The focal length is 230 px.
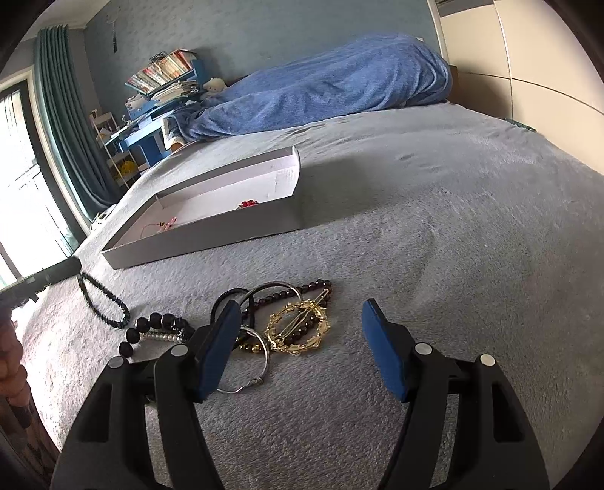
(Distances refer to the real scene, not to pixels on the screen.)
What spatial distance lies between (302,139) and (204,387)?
1.908 feet

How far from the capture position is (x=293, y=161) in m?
0.366

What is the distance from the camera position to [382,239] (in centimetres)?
18.7

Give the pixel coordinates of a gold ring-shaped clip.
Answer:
(298,330)

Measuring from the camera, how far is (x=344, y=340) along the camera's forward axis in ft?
0.413

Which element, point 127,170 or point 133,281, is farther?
point 127,170

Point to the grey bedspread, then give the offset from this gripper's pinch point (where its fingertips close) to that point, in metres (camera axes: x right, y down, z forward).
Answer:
(453, 245), offset (0.123, -0.038, 0.029)

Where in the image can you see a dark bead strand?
(102, 298)

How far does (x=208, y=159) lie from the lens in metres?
0.673

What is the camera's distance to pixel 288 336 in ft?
0.447

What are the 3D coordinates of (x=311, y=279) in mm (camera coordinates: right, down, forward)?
(9, 24, 174)

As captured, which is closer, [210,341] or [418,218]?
[210,341]

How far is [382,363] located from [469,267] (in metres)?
0.112

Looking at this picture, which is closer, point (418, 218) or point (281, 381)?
point (281, 381)

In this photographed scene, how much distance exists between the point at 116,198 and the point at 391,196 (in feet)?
7.713

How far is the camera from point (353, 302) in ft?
0.482

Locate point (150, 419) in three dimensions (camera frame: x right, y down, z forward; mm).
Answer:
(-100, 116, 99)

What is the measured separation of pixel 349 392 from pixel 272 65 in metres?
1.942

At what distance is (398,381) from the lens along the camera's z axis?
0.207 ft

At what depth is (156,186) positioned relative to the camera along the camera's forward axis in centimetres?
62.4
